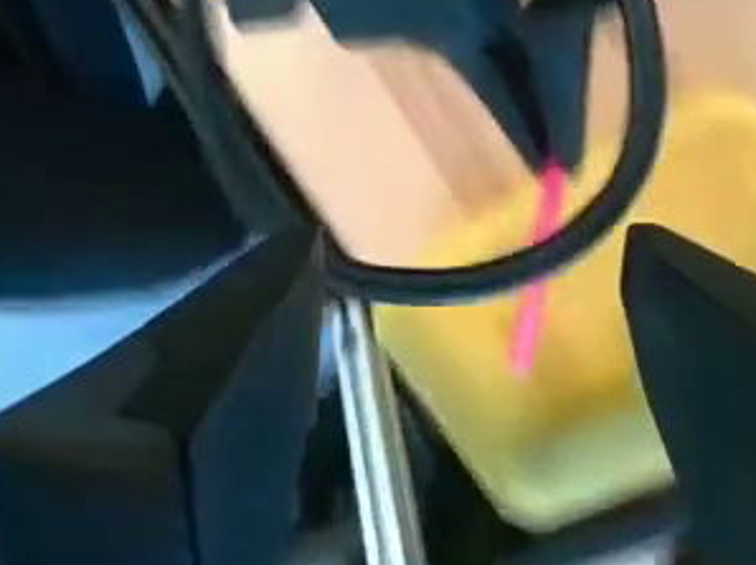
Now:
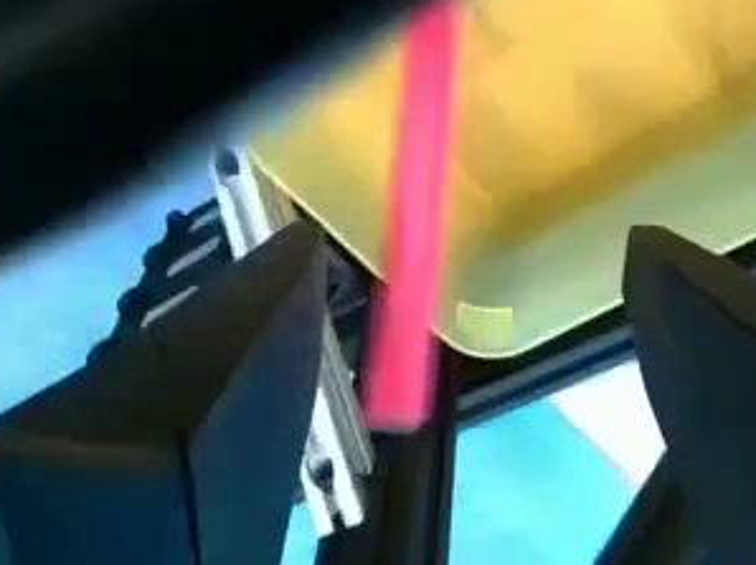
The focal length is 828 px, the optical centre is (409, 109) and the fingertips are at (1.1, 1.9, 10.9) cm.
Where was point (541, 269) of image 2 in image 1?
[578, 451]
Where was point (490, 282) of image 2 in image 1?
[539, 453]
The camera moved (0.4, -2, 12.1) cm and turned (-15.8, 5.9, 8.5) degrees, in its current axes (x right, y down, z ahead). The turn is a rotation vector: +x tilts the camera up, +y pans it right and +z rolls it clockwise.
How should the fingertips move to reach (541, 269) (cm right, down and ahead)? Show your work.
In image 1: (578, 451)
Lens distortion: small
Without the rotation = (578, 451) rotated by (15.8, -5.9, -8.5) degrees = (511, 183)
Disparity in y = 183 - 269 = -86 px
Pixels from centre = 183 - 109 = 74 px
Depth = (focal length * move down - pixels from centre * move ahead) / disparity = (828 * (-2) - 74 * 12.1) / (-86) = (-1656 - 895.4) / (-86) = -2551.4 / (-86) = 29.7 cm
Right of the camera = (x - centre x) * depth / focal length = (541 - 409) * 29.7 / 828 = 4.7 cm
Down from the camera = (y - centre y) * depth / focal length = (269 - 109) * 29.7 / 828 = 5.7 cm
From the fingertips = (right, down, depth) - fingertips = (4.7, 5.7, 29.7) - (1.1, 1.9, 10.9) = (3.6, 3.8, 18.8) cm
Between the fingers? no
